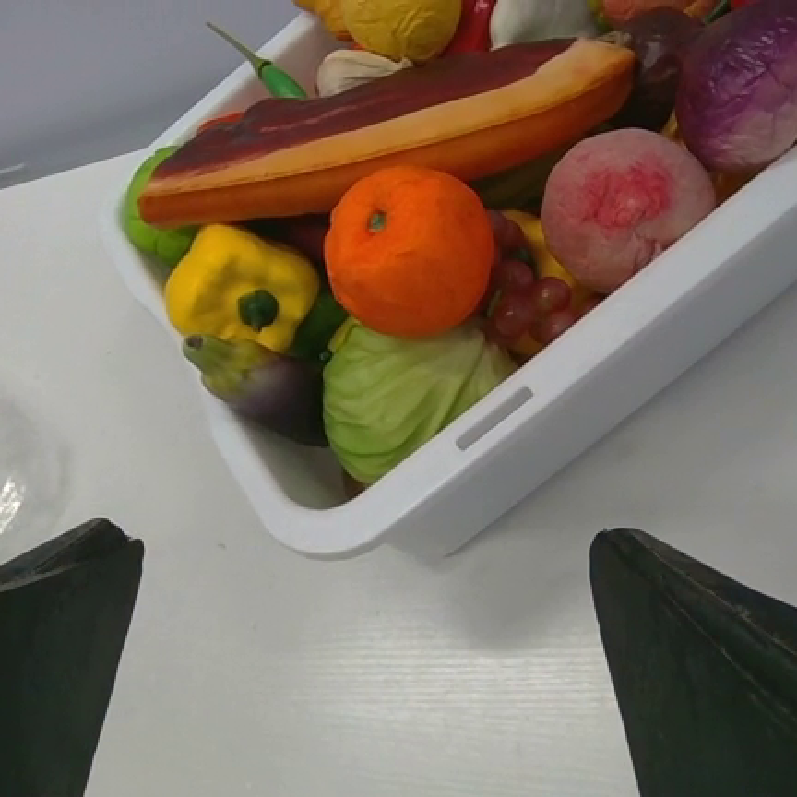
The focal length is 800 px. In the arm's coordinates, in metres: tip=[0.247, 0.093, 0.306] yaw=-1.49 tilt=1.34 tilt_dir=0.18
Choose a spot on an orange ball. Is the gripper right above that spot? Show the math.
Orange ball: pixel (410, 249)
Spot straight below the gripper: (605, 714)
Gap right in the picture ≈ -0.029 m
Gap up in the picture ≈ 0.156 m
Picture right, in the arm's axes = (cos(yaw), sin(yaw)) = (cos(-1.49), sin(-1.49)) = (0.081, -0.997)
Picture up, in the arm's axes = (-sin(yaw), cos(yaw)) = (0.997, 0.081)
Move = gap right * picture right + gap up * picture up = -0.029 * (0.081, -0.997) + 0.156 * (0.997, 0.081) = (0.153, 0.042) m
Goal = tip + move = (0.247, 0.093) + (0.153, 0.042) = (0.400, 0.135) m
Length of the move = sqrt(0.153^2 + 0.042^2) = 0.159 m
Lined up (within 0.02 m)? 0.159 >= 0.02, so no
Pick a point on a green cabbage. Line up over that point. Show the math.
Green cabbage: pixel (401, 388)
Spot straight below the gripper: (605, 714)
Gap right in the picture ≈ -0.055 m
Gap up in the picture ≈ 0.128 m
Picture right, in the arm's axes = (cos(yaw), sin(yaw)) = (cos(-1.49), sin(-1.49)) = (0.081, -0.997)
Picture up, in the arm's axes = (-sin(yaw), cos(yaw)) = (0.997, 0.081)
Move = gap right * picture right + gap up * picture up = -0.055 * (0.081, -0.997) + 0.128 * (0.997, 0.081) = (0.123, 0.065) m
Goal = tip + move = (0.247, 0.093) + (0.123, 0.065) = (0.370, 0.158) m
Length of the move = sqrt(0.123^2 + 0.065^2) = 0.139 m
Lined up before moving (within 0.02 m)? 0.139 >= 0.02, so no
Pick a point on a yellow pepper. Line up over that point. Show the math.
Yellow pepper: pixel (237, 286)
Spot straight below the gripper: (605, 714)
Gap right in the picture ≈ -0.136 m
Gap up in the picture ≈ 0.195 m
Picture right, in the arm's axes = (cos(yaw), sin(yaw)) = (cos(-1.49), sin(-1.49)) = (0.081, -0.997)
Picture up, in the arm's axes = (-sin(yaw), cos(yaw)) = (0.997, 0.081)
Move = gap right * picture right + gap up * picture up = -0.136 * (0.081, -0.997) + 0.195 * (0.997, 0.081) = (0.183, 0.151) m
Goal = tip + move = (0.247, 0.093) + (0.183, 0.151) = (0.430, 0.244) m
Length of the move = sqrt(0.183^2 + 0.151^2) = 0.237 m
Lined up before moving (within 0.02 m)? 0.237 >= 0.02, so no
